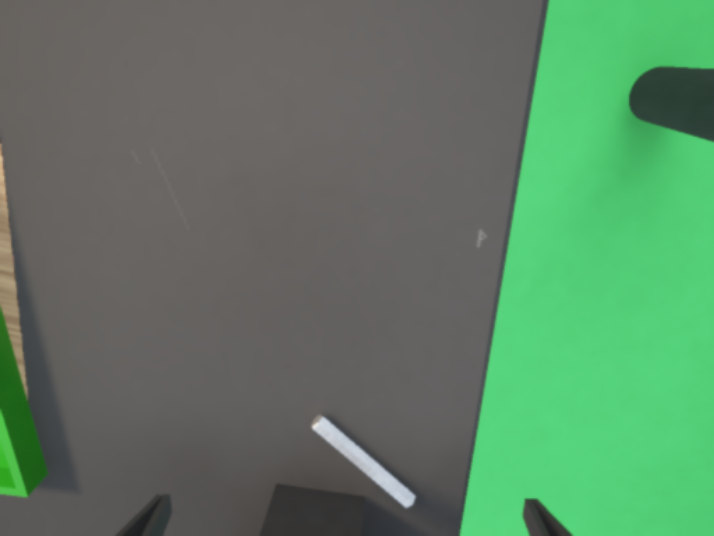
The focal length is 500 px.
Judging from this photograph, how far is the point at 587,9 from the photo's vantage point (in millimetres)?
798

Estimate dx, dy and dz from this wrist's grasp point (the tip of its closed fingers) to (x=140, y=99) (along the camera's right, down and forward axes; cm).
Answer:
(-6.0, -11.2, 0.9)

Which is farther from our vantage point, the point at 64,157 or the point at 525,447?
the point at 525,447

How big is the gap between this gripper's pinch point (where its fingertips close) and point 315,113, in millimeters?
107

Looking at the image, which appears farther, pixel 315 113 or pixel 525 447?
pixel 525 447

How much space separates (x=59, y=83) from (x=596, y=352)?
1099mm

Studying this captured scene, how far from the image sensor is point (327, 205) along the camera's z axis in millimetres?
148

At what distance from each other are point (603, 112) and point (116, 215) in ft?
2.943

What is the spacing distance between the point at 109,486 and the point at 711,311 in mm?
1115

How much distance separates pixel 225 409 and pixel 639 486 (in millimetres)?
1303

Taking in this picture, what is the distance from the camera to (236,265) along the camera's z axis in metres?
0.160

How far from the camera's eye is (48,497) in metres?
0.214

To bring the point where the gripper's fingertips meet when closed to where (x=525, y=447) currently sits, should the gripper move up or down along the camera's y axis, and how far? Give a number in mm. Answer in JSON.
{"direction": "down", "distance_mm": 356}

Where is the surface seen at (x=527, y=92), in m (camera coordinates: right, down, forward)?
(0.045, -0.046, 0.130)

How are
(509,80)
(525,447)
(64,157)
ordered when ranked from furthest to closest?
1. (525,447)
2. (64,157)
3. (509,80)

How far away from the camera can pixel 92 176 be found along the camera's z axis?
0.501 ft

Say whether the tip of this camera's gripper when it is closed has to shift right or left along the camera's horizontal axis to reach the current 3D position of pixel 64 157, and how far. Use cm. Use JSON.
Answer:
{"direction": "left", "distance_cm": 8.7}

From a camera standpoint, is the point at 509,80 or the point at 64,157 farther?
the point at 64,157

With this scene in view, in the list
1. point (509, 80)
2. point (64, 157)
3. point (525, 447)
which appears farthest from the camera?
point (525, 447)

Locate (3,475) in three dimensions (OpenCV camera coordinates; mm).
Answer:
(-144, 84, 201)

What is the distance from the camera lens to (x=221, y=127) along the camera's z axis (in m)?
0.142

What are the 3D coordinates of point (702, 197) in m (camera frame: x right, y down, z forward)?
(0.624, -0.127, 0.895)

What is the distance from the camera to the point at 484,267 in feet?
0.494

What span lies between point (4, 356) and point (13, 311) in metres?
0.018

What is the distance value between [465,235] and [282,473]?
119 mm

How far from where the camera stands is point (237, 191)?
150mm

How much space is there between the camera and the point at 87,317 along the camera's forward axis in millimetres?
174
